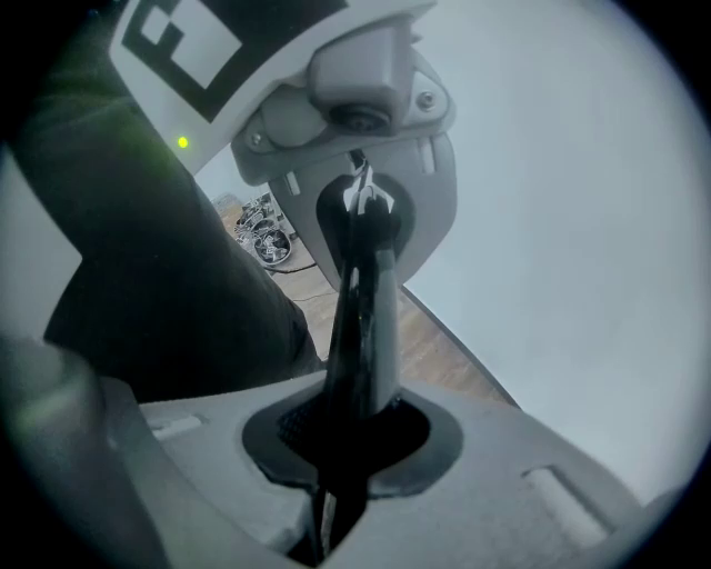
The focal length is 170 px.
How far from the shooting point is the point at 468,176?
428 millimetres

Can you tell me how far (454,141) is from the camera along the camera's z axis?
391mm

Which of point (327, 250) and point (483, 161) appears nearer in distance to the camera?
point (327, 250)

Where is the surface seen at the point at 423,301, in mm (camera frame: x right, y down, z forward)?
(417, 95, 1015)

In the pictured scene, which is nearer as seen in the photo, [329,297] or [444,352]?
[444,352]

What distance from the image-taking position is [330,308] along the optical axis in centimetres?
115.4

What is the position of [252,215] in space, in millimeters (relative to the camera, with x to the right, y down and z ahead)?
(-1273, -871, 1754)

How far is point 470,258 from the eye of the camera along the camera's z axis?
606 millimetres

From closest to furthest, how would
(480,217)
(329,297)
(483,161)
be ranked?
(483,161)
(480,217)
(329,297)

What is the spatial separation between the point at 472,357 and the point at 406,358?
1.350 feet

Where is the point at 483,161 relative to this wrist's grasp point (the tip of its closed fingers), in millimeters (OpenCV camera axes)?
(381, -424, 252)

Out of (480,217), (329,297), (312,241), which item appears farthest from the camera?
(329,297)

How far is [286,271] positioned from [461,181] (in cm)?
143.9

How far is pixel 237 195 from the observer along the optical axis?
5.928ft

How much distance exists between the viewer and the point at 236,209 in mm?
1831

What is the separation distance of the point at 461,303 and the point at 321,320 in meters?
0.858

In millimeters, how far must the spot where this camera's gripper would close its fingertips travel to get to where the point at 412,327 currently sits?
999

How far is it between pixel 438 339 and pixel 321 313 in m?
0.789

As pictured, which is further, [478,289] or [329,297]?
[329,297]

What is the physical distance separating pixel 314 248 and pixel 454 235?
0.693 m

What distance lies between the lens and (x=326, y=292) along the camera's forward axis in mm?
1266

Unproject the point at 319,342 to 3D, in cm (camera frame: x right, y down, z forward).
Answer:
(-24.6, 36.2, 103.7)

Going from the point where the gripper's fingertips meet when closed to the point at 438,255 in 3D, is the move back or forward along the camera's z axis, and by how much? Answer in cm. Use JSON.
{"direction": "forward", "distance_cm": 64.3}

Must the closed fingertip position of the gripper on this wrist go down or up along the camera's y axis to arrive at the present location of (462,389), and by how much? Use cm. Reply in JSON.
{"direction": "down", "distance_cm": 55.1}

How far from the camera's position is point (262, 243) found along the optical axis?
5.309 ft

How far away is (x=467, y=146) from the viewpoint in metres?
0.370

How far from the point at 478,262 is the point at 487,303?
19.7 centimetres
